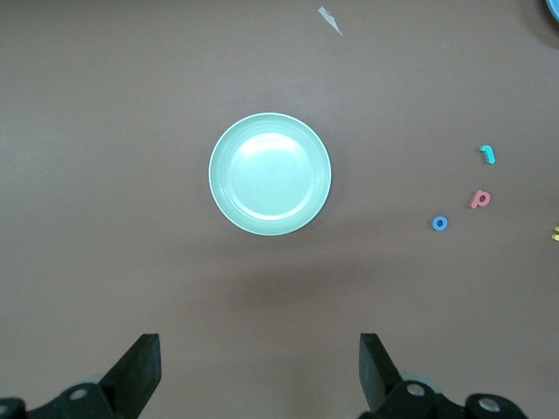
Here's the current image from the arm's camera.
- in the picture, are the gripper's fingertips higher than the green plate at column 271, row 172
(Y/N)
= N
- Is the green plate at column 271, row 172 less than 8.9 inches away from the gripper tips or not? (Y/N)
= N
